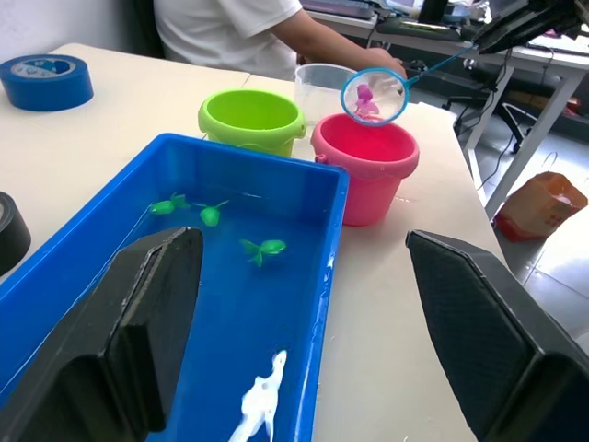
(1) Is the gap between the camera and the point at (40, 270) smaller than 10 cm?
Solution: No
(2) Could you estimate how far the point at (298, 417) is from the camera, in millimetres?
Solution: 162
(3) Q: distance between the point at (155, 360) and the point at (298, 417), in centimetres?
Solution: 12.4
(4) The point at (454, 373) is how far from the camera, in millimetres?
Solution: 75
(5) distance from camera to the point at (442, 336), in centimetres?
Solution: 8.0
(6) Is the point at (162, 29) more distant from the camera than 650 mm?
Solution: Yes
